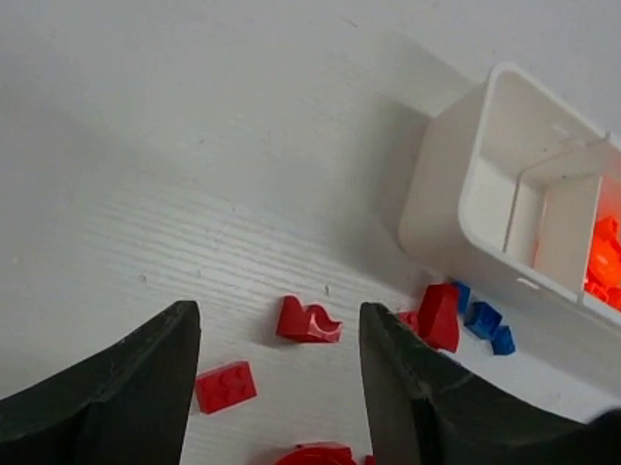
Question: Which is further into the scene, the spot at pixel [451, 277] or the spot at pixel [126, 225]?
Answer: the spot at pixel [451, 277]

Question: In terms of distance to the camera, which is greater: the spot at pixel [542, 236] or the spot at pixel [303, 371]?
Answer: the spot at pixel [542, 236]

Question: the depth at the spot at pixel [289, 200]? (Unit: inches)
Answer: about 11.1 inches

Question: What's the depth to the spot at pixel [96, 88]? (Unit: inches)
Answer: about 9.7 inches

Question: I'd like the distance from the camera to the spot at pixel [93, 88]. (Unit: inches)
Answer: about 9.7 inches

